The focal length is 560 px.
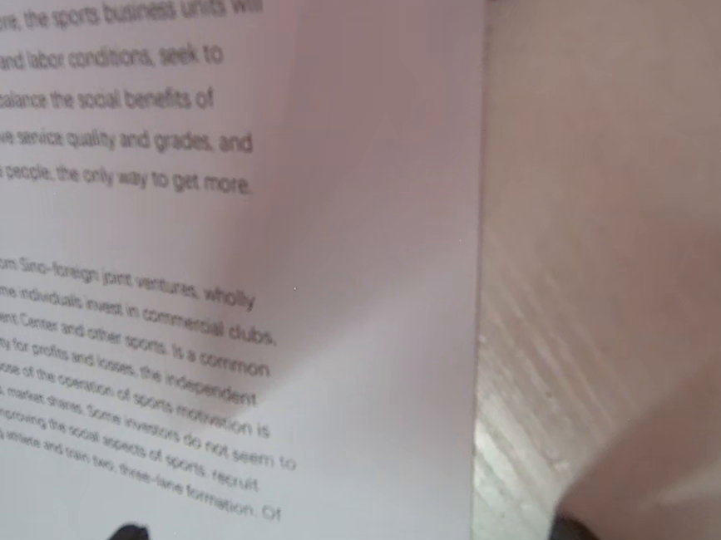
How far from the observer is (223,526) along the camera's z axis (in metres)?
0.125

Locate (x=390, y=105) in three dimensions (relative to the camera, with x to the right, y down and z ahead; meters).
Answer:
(0.004, -0.022, 0.078)

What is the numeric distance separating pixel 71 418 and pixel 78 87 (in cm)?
7.3

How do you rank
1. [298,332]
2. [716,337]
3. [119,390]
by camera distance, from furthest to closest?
1. [119,390]
2. [298,332]
3. [716,337]

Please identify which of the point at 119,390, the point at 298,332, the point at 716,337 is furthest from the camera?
the point at 119,390

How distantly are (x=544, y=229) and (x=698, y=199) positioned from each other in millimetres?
19

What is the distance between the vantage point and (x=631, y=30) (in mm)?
66

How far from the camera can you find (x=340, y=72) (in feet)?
0.258

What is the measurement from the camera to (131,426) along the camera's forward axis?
0.403 ft

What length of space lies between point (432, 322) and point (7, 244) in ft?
0.294

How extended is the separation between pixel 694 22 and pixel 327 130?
0.048 m

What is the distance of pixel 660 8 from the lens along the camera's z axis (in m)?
0.064

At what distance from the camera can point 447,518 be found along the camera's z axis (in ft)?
0.337

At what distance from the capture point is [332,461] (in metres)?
0.107

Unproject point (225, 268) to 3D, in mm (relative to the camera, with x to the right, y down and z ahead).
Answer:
(-24, 0, 99)

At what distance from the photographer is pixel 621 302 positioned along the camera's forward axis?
7.8 centimetres

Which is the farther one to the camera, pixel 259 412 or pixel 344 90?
pixel 259 412

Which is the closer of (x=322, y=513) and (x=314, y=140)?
(x=314, y=140)

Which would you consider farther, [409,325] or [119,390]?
[119,390]

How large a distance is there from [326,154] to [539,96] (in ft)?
0.103

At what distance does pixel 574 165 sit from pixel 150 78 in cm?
6.6

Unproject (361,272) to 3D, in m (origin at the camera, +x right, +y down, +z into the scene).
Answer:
(0.000, 0.000, 0.090)

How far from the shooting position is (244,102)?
85mm
